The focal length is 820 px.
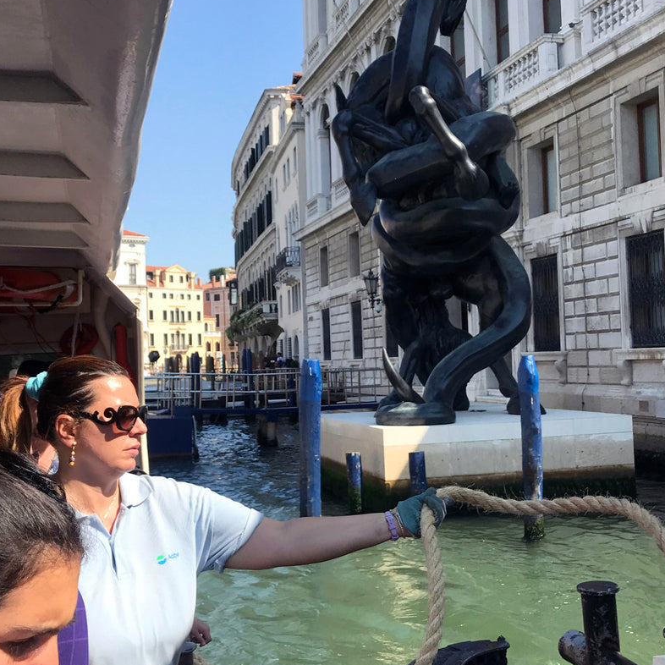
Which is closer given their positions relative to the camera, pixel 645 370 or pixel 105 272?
pixel 105 272

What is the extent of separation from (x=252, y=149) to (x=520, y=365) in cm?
4375

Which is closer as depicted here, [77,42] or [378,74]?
[77,42]

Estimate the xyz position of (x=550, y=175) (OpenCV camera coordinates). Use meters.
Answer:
(4.26, -3.07, 16.08)

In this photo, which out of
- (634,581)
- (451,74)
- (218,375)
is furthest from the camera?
(218,375)

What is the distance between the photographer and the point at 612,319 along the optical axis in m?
13.7

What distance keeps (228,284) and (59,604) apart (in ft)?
207

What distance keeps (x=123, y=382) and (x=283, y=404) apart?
1723 centimetres

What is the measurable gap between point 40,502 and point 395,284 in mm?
8923

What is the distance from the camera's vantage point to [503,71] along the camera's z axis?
1698 centimetres

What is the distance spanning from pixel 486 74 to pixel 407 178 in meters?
10.0

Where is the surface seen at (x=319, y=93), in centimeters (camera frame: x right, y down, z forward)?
(-45, -819, 2803)

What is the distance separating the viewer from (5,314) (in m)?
5.87

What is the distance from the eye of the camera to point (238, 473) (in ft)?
43.8

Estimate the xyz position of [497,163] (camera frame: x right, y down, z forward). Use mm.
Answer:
(1830, -1878, 9132)

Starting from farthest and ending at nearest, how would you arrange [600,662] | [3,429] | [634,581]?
[634,581], [3,429], [600,662]

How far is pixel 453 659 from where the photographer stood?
7.58 feet

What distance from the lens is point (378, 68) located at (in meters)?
9.35

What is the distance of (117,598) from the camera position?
174cm

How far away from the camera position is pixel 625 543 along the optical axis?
7488 millimetres

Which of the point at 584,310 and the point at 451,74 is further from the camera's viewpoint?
the point at 584,310

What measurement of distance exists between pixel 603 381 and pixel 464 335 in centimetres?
496

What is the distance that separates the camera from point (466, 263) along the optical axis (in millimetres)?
9415
